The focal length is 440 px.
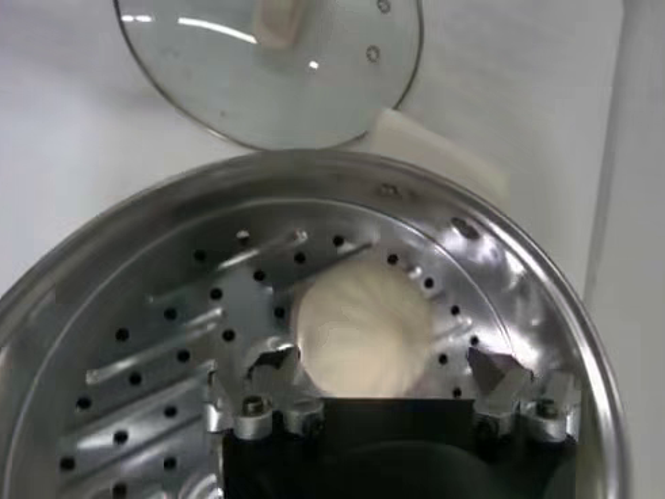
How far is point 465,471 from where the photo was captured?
0.13m

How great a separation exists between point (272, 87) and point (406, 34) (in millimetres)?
148

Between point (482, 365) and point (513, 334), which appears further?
point (513, 334)

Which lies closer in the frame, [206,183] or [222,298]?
[206,183]

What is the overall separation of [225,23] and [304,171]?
10.89 inches

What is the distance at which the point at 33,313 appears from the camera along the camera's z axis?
17.7 centimetres

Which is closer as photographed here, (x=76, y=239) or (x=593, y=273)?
(x=76, y=239)

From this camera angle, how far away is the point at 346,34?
42.3 cm

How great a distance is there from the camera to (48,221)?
36.2cm

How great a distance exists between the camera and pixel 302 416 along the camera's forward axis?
0.15m

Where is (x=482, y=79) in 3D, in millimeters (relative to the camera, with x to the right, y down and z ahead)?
(159, -179, 457)

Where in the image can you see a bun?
(366, 330)

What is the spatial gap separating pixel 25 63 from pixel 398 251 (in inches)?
13.40

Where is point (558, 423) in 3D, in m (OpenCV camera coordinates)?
(0.074, 0.057, 0.138)

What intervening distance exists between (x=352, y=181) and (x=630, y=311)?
1.314 feet

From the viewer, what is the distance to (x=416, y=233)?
0.25 meters

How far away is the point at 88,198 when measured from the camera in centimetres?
36.9

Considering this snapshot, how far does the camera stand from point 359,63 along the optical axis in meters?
0.42
